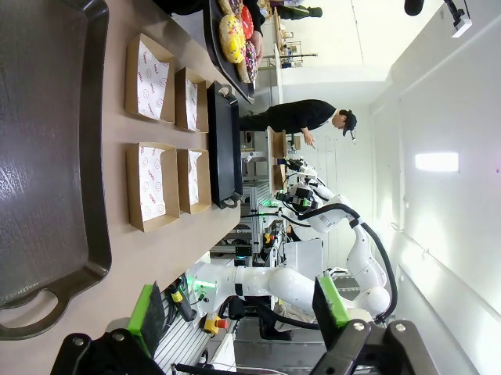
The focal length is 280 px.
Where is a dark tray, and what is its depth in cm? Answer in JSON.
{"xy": [228, 185], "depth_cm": 97.3}
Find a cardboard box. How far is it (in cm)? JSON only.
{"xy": [206, 194], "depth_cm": 74.5}
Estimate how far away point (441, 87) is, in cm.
239.6
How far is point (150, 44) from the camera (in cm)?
45.3
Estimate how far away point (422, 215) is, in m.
2.978
